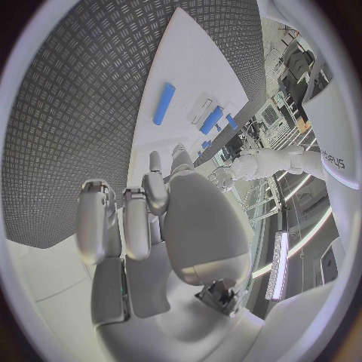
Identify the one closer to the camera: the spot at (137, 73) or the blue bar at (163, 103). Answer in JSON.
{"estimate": "spot at (137, 73)"}
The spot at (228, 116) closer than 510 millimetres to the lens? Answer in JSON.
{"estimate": true}
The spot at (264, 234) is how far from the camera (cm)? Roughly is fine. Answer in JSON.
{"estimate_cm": 171}
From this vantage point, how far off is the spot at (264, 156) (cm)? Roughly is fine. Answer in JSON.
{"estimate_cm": 35}
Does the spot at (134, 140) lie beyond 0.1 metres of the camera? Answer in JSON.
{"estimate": true}
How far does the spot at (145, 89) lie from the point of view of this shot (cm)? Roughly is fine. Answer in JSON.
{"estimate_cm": 10}
